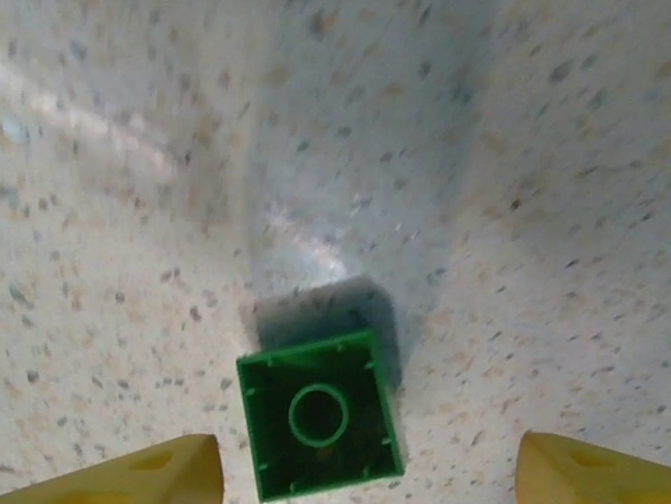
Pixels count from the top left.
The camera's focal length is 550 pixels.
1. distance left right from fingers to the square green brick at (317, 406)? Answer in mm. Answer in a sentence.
The lateral shift required before the jaws line up with the square green brick at (317, 406) is 11 mm to the left.
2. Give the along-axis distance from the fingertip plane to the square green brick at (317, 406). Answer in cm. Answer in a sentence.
In the pointing direction, the distance still to close between the jaws and the square green brick at (317, 406) is 2.8 cm.
